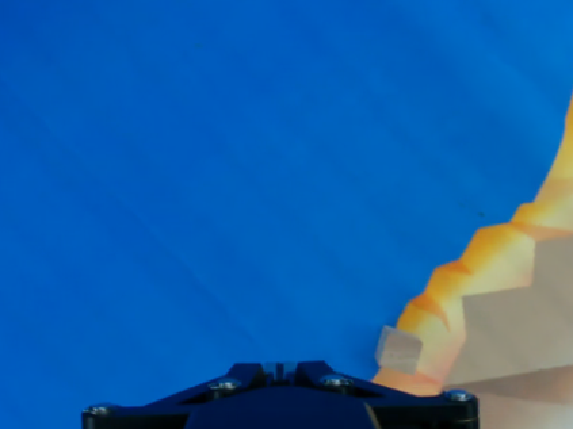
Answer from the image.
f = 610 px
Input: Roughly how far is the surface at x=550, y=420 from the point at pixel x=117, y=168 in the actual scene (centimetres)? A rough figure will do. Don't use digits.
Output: twenty-nine centimetres
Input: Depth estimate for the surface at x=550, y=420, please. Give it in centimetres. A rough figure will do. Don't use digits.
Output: thirty-six centimetres
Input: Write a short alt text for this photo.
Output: A wrist camera view of a plain blue area beside a jagged orange and beige pattern, with a dark gripper at the bottom edge.
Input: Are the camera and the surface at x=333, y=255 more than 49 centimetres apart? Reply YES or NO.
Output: NO
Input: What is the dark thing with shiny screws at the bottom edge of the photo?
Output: It looks like part of the gripper that the camera is mounted on.
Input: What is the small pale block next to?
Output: It is next to the jagged orange edge, where the orange and beige pattern meets the blue area.
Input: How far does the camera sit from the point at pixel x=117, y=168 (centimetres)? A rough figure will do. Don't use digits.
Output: thirty-five centimetres
